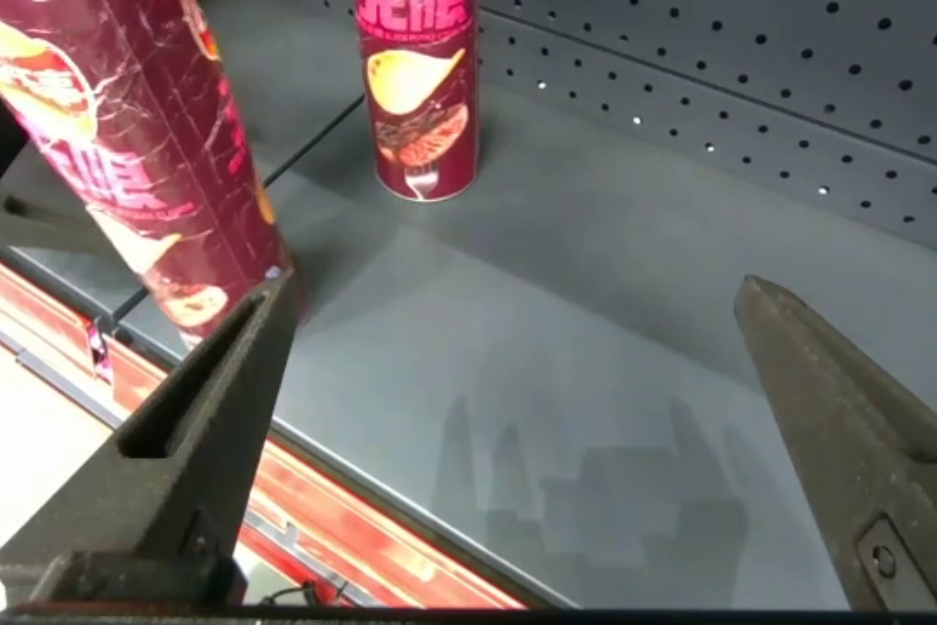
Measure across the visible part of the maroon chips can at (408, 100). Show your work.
True size ≈ 5.9 cm
Endpoints: (366, 101), (477, 99)
Size in the image = √((477 - 366)² + (101 - 99)²) = 111 px
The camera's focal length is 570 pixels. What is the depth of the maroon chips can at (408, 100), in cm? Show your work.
Depth = focal length · true size / size in the image = 570 · 5.9 / 111 = 30.3 cm
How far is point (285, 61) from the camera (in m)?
0.426
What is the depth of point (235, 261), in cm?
21.8
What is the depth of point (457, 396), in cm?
27.6
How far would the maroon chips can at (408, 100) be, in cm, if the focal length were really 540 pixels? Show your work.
Depth = focal length · true size / size in the image = 540 · 5.9 / 111 = 28.7 cm
